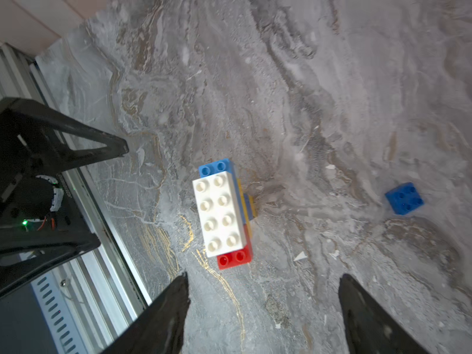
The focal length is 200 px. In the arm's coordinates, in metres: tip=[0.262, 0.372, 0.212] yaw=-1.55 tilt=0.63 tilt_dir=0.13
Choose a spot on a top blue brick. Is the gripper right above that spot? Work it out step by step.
Top blue brick: pixel (404, 199)
Where the gripper would land: (277, 235)
Error right in the image ≈ 0.175 m
Error up in the image ≈ 0.047 m
Image right, in the arm's axes = (cos(yaw), sin(yaw)) = (cos(-1.55), sin(-1.55)) = (0.021, -1.000)
Image up, in the arm's axes = (-sin(yaw), cos(yaw)) = (1.000, 0.021)
Move = error right × image right + error up × image up = 0.175 × (0.021, -1.000) + 0.047 × (1.000, 0.021) = (0.051, -0.174) m
Target = tip + move = (0.262, 0.372) + (0.051, -0.174) = (0.313, 0.198) m
Length of the move = √(0.051² + (-0.174)²) = 0.181 m
Lined up (within 0.02 m)? 0.181 ≥ 0.02, so no
